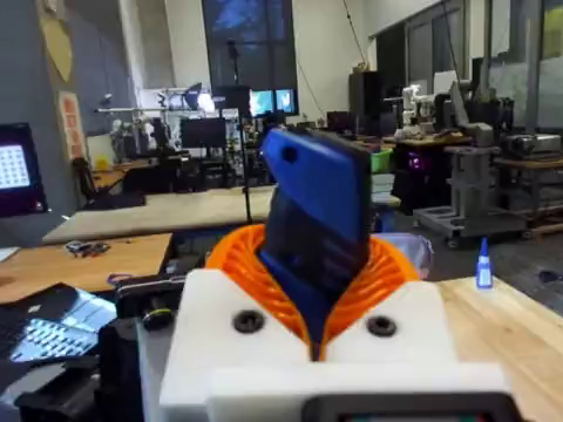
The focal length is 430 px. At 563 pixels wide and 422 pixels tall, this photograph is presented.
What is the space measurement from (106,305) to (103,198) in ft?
6.898

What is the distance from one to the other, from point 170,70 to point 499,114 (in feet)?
15.271

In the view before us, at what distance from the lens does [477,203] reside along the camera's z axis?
3834 millimetres

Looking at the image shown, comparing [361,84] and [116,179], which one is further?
[361,84]

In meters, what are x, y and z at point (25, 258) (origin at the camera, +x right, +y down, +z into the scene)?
(-1.003, 0.186, 1.745)

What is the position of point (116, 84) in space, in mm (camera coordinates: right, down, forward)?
(-2327, -1791, 6199)

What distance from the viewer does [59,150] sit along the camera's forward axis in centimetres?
285.0

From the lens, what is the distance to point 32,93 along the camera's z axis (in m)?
2.745

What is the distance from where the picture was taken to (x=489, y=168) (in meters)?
3.866

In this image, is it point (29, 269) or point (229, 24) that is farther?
point (229, 24)

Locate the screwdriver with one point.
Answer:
(318, 223)

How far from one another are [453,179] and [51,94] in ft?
10.849

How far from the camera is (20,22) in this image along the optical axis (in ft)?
8.684

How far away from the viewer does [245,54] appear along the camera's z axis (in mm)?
6488

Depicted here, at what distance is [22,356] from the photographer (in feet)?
2.507

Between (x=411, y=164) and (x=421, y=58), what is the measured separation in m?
2.394

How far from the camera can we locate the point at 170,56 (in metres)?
6.539

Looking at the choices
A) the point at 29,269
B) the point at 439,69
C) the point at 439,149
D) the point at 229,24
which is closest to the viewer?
the point at 29,269
